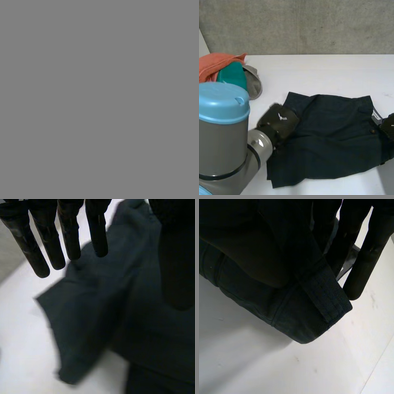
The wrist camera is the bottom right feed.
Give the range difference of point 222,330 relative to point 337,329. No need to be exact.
-0.11m
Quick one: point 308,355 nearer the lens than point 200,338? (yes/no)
no
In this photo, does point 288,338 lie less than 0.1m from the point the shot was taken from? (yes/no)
no
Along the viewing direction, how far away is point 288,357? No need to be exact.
0.20m
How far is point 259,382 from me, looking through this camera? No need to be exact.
0.18m
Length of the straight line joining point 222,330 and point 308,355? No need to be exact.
0.12m
